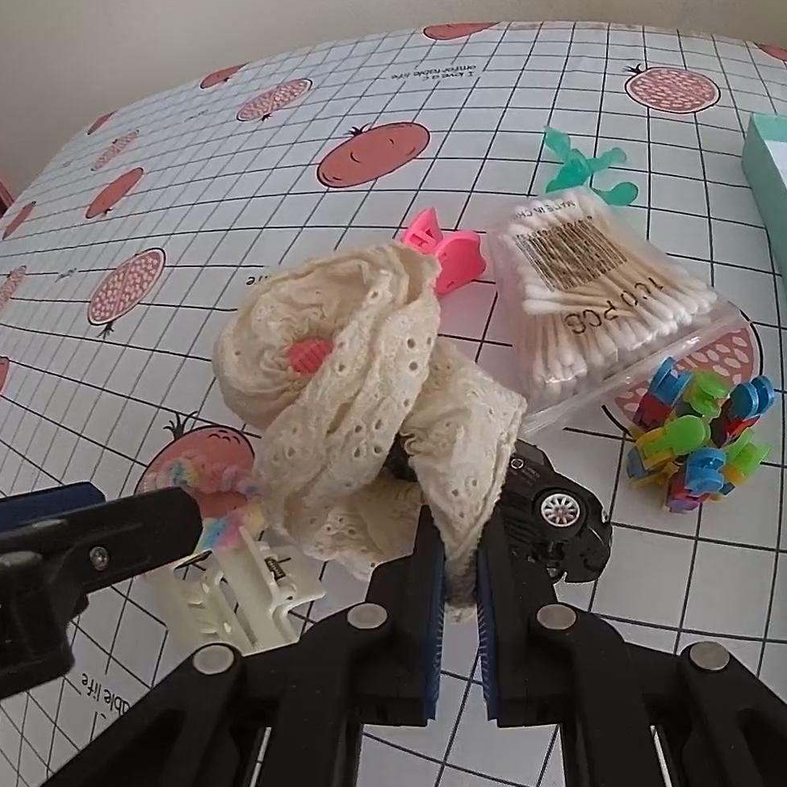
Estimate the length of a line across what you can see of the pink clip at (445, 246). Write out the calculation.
Actual span ≈ 3.5 cm
Opposite edges: (421, 211), (469, 282)
Span in pixels = √((469 − 421)² + (282 − 211)²) = 86 px
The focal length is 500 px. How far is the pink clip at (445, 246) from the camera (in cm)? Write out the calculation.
Distance = focal length × actual span / span in pixels = 500 × 3.5 / 86 = 20.3 cm
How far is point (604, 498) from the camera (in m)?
0.151
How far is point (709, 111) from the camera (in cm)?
24.0
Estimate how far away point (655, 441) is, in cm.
12.3
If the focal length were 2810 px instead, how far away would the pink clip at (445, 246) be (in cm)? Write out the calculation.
Distance = focal length × actual span / span in pixels = 2810 × 3.5 / 86 = 114.4 cm
